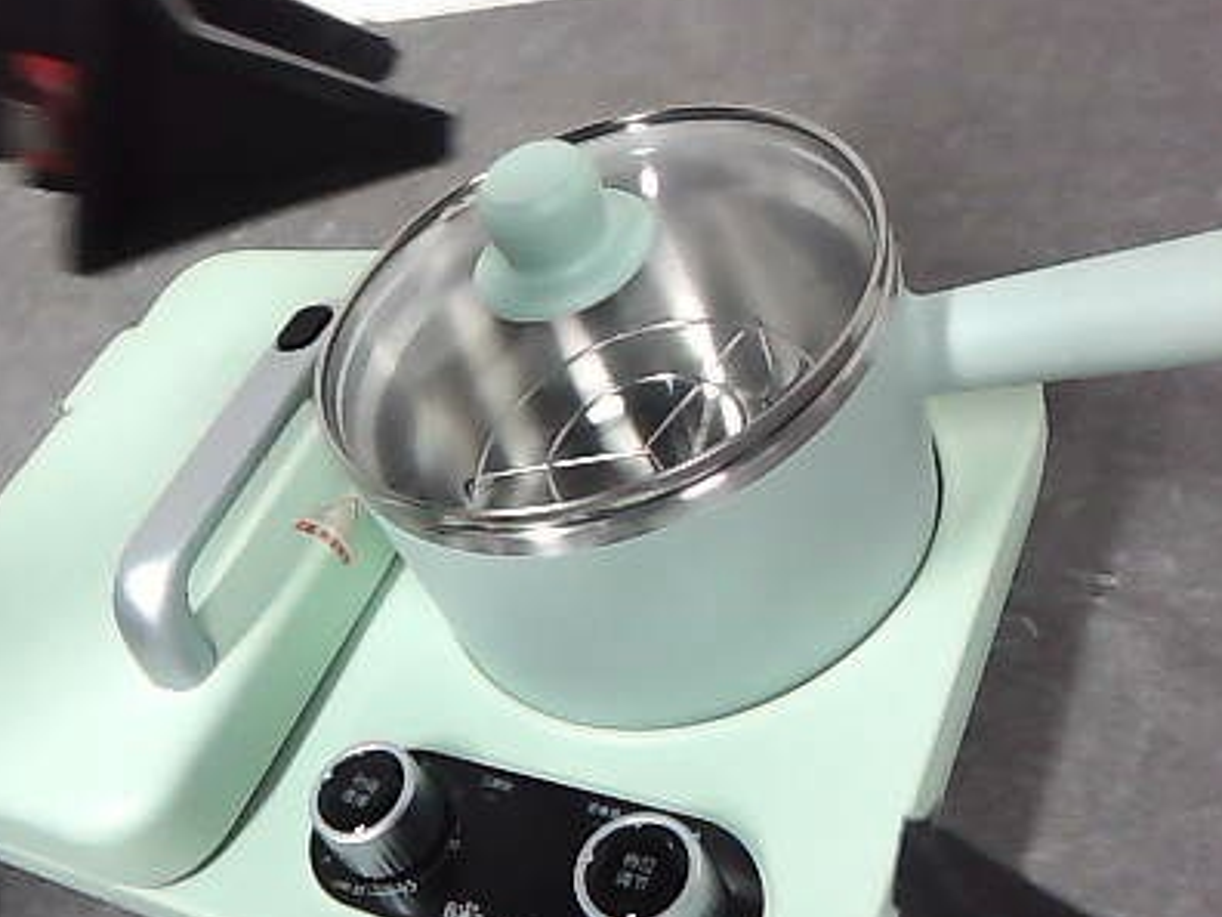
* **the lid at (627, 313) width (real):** 97 mm
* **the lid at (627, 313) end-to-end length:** 151 mm
